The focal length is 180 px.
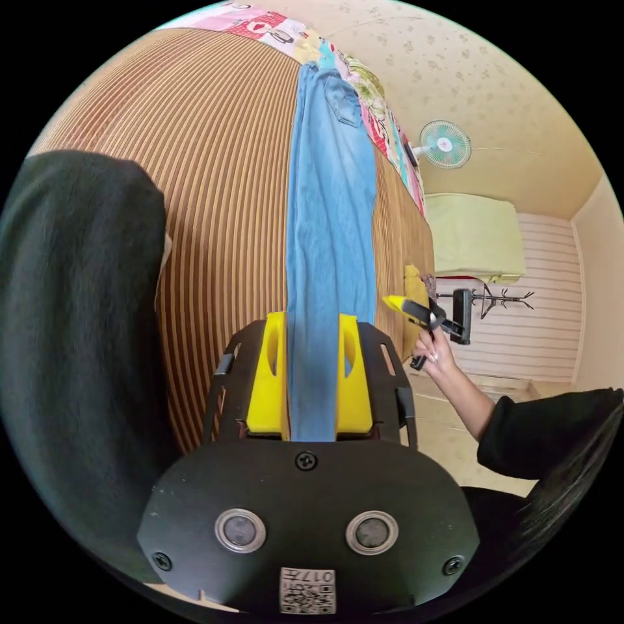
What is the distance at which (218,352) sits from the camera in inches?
7.67

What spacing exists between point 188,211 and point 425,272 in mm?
1234

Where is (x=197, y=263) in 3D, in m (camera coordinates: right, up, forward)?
(-0.128, 0.059, 0.170)

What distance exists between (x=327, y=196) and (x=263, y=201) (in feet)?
0.494

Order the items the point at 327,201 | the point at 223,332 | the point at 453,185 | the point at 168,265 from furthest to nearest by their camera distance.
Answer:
the point at 453,185 > the point at 327,201 > the point at 223,332 > the point at 168,265

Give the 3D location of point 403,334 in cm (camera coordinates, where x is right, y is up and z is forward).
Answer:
(37.3, -6.8, 71.6)

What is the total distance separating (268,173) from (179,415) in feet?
1.120

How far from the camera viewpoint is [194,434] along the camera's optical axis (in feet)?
0.552

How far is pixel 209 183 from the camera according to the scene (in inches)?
6.34

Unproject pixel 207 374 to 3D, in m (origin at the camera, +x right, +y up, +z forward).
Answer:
(-0.125, -0.065, 0.186)

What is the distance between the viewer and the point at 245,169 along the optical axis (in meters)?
0.189

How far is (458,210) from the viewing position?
164.6 cm

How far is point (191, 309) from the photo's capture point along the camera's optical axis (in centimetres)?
17.0

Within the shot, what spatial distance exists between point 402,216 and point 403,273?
0.270m

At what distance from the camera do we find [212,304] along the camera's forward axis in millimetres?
188

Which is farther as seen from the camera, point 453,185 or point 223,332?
point 453,185

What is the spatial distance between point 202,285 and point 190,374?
0.331ft

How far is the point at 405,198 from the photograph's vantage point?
0.732 metres

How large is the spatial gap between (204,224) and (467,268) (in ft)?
8.646

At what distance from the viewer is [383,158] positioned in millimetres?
541

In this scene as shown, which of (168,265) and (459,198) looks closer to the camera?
(168,265)

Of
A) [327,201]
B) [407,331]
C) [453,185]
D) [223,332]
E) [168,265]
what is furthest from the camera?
[453,185]

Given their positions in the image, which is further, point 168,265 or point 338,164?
point 338,164
